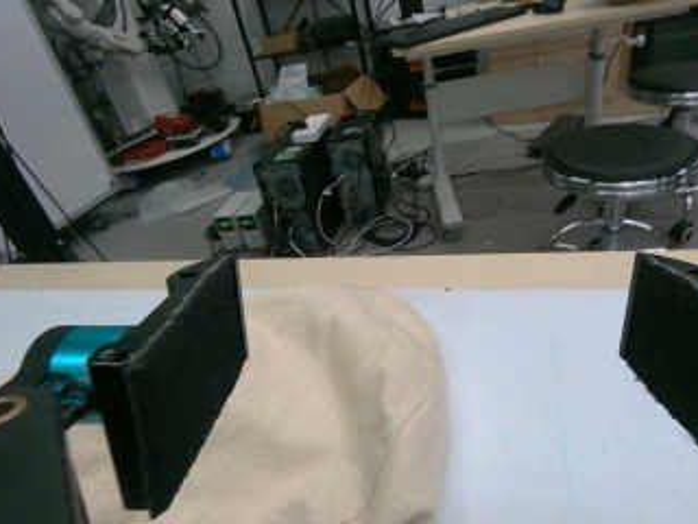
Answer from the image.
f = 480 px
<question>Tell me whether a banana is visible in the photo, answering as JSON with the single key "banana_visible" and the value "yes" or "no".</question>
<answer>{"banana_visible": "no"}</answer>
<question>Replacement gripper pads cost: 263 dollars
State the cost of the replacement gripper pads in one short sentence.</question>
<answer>The replacement gripper pads cost 263 dollars.</answer>
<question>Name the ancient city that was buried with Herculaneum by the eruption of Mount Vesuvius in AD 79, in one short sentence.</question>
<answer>The city was Pompeii.</answer>
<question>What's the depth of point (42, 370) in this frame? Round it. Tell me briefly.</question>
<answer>3 inches or so.</answer>
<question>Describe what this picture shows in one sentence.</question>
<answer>A robot gripper is held open over a beige cloth item on a white-topped table, with a cluttered lab containing computers, cables, a cardboard box and stools behind it.</answer>
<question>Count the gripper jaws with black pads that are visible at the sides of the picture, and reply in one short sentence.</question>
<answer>There are two black-padded gripper jaws.</answer>
